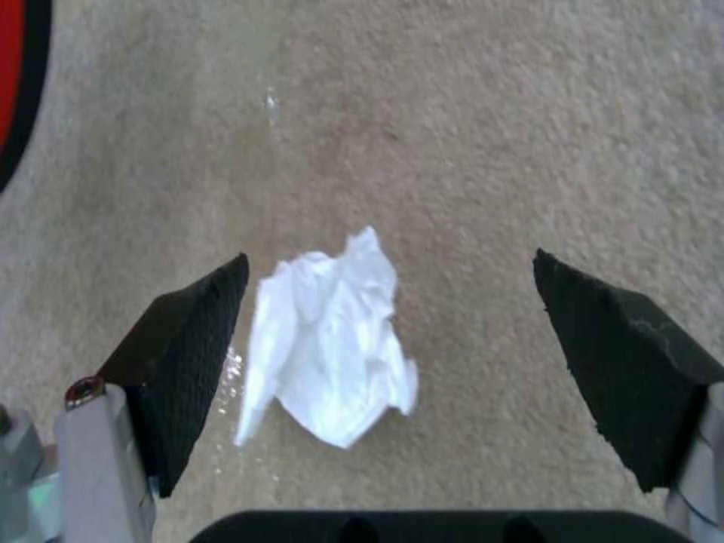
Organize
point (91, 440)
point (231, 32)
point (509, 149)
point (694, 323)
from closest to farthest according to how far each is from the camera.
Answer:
point (91, 440) < point (694, 323) < point (509, 149) < point (231, 32)

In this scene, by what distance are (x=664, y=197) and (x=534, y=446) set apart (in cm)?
9.4

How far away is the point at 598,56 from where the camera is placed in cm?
16.9

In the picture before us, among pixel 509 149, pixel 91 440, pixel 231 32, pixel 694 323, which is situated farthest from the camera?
pixel 231 32

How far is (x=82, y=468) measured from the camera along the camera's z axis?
62 millimetres

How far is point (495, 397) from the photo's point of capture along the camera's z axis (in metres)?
0.161

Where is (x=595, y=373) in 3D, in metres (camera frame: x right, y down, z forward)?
(0.060, 0.019, 0.094)

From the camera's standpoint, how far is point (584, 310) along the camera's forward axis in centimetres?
9.8

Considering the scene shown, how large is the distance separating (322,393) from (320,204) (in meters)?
0.081

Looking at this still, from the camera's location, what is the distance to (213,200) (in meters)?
0.241

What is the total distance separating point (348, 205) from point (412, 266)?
0.046m

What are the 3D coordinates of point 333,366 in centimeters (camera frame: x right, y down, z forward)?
(-1.4, 3.3, 17.3)

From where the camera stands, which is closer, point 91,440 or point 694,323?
point 91,440

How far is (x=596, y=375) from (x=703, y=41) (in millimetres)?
136

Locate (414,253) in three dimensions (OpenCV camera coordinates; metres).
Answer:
(0.026, -0.008, 0.185)

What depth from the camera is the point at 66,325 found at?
0.892 feet

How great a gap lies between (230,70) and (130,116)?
0.098 m

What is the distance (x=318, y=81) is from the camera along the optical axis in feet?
0.740

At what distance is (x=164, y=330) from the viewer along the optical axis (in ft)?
0.277

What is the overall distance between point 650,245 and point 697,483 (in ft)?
0.344

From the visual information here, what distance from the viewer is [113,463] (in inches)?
2.48

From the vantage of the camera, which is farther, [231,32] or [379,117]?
[231,32]

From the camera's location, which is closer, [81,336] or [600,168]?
[600,168]
